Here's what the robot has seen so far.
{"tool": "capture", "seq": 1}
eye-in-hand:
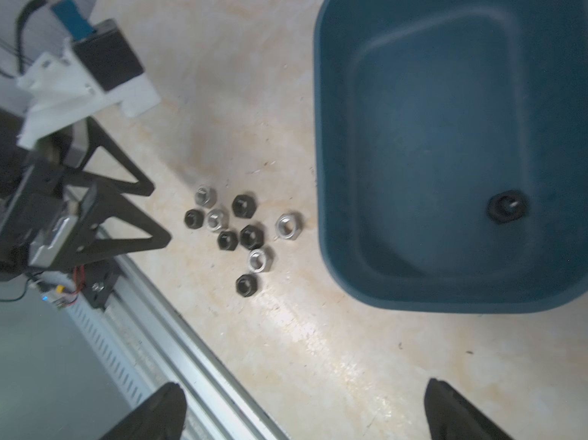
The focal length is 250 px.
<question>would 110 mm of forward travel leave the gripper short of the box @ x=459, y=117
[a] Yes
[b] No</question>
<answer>a</answer>
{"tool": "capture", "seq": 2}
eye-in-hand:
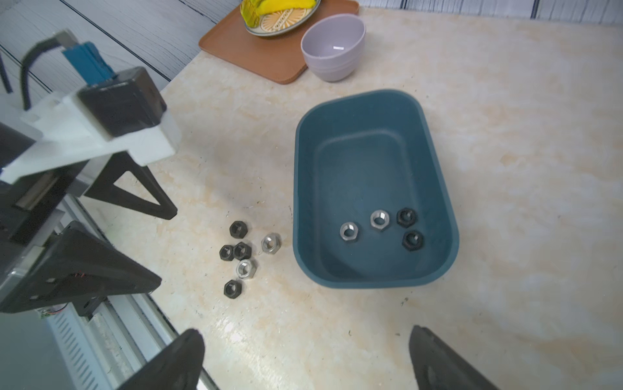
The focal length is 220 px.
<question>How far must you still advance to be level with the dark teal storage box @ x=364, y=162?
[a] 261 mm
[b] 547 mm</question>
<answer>a</answer>
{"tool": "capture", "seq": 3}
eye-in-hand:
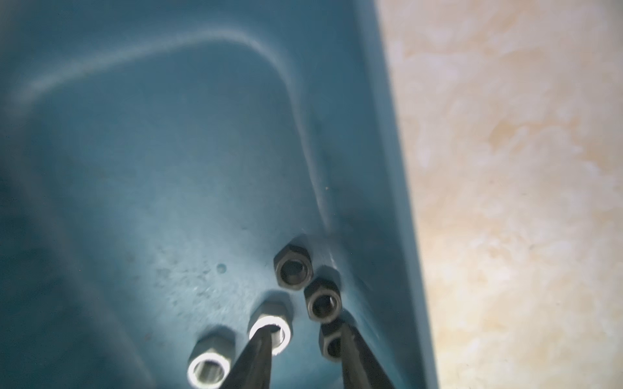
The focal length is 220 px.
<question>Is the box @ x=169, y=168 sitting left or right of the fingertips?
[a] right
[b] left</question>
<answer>b</answer>
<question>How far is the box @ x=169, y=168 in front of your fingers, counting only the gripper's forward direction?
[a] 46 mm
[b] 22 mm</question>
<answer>a</answer>
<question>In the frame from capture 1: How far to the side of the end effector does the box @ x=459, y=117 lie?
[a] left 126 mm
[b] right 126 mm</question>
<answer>b</answer>
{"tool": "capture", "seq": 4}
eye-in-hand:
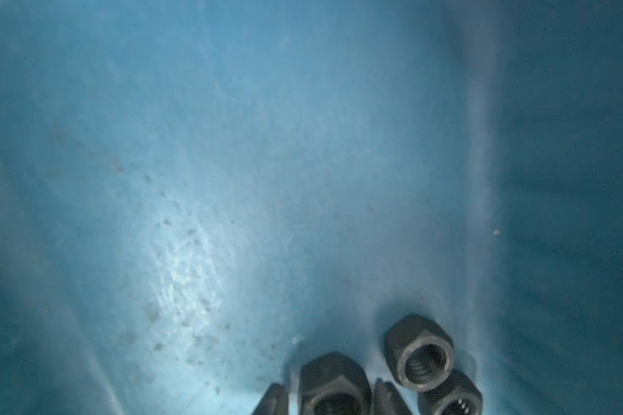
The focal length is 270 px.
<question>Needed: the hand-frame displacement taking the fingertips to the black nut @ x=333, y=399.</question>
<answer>Left 0 mm, down 6 mm, forward 0 mm.</answer>
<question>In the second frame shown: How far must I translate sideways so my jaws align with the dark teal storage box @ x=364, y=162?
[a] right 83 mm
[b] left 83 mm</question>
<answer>a</answer>
